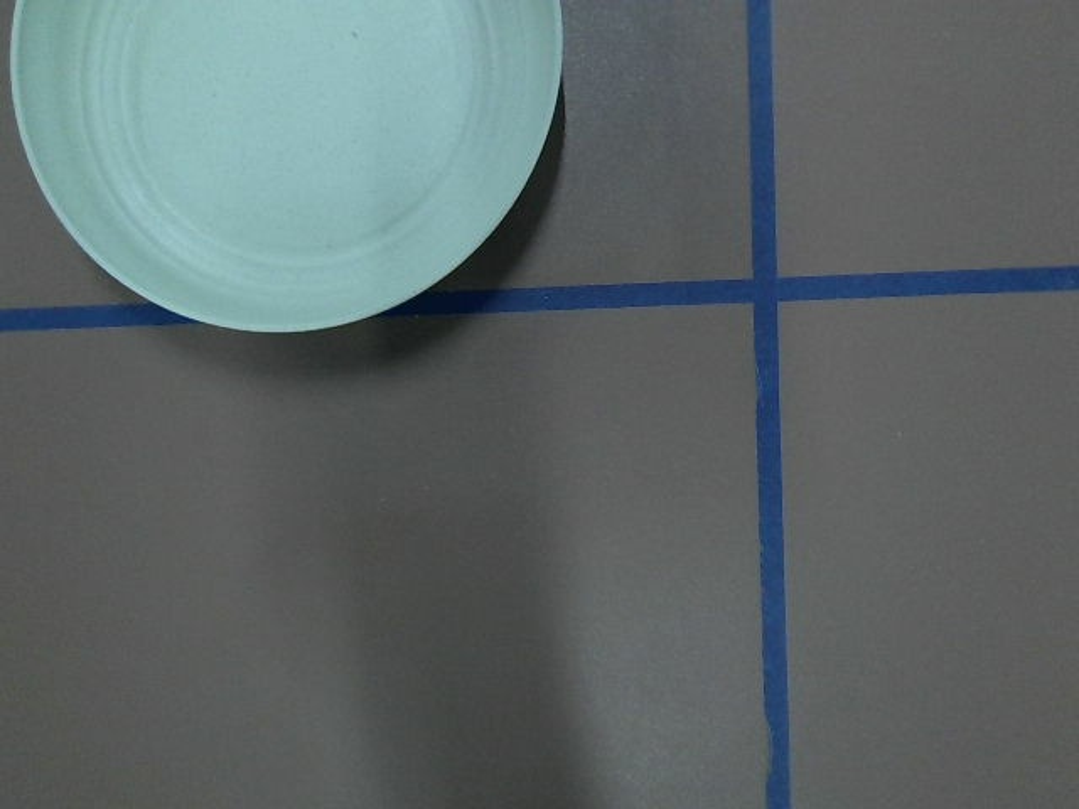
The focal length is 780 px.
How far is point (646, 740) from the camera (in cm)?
34.2
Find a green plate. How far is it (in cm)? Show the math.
Position in the image: (275, 164)
Endpoints: (32, 165), (533, 165)
Size in the image = 533 − 32 = 501 px
Physical size ≈ 20.5 cm
Depth = focal length × physical size ÷ size in the image = 780 × 20.5 ÷ 501 = 31.9 cm
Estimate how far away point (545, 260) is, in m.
0.34
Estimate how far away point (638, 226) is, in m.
0.34
